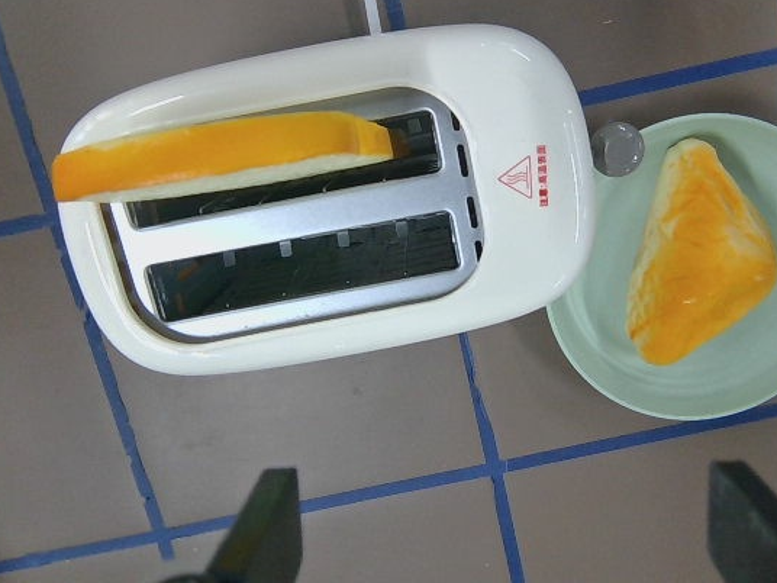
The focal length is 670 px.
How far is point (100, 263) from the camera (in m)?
0.280
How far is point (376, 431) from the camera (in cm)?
47.1
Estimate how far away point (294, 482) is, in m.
0.144
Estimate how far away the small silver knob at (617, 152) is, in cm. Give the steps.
Actual span ~ 2.3 cm
Edge pixels: (617, 123), (617, 176)
Apparent span = 176 - 123 = 53 px
Distance = focal length * actual span / apparent span = 670 * 2.3 / 53 = 29.1 cm
